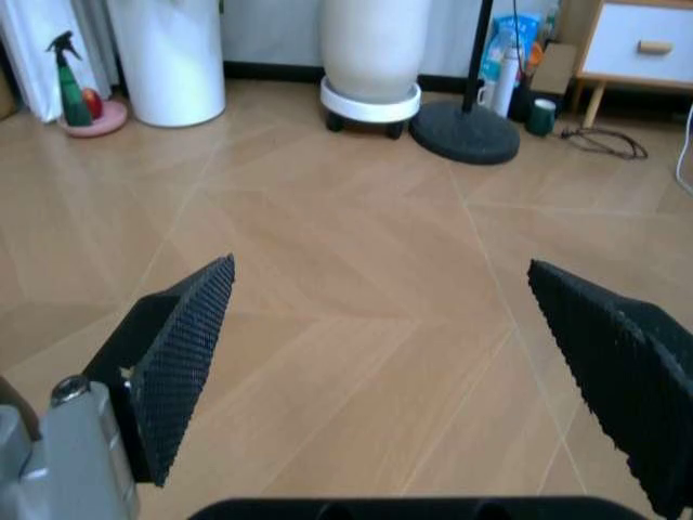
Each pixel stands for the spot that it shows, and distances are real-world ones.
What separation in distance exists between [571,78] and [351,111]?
1.03 meters

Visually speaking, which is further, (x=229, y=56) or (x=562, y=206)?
(x=229, y=56)

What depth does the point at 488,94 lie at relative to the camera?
153.4cm

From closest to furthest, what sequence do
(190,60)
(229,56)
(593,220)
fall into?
(593,220), (190,60), (229,56)

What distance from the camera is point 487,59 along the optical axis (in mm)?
1544

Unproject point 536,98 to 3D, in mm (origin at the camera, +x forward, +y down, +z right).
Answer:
(1437, -504, 794)

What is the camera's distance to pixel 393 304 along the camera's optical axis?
2.456ft

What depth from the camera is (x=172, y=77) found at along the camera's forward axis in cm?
120.4

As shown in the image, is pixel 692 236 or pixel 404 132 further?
pixel 404 132

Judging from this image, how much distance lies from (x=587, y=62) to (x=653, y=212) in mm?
568

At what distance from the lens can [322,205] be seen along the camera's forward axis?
993mm

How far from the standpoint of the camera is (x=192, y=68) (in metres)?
1.22

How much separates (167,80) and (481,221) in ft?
3.58

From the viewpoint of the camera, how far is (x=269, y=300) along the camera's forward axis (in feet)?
2.42

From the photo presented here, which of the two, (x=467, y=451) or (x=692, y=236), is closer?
(x=467, y=451)

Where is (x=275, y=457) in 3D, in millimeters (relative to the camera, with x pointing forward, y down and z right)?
(525, 222, -104)

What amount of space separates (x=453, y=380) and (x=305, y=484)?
0.969ft

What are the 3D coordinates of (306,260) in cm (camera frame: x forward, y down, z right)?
(83.0, -0.1, -8.8)

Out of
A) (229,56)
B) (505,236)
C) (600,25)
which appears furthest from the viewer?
(229,56)

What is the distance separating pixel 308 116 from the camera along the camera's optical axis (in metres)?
1.42

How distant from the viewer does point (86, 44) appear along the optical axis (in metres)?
1.26

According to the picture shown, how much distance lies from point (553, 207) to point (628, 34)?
73.1cm

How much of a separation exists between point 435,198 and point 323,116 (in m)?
0.61
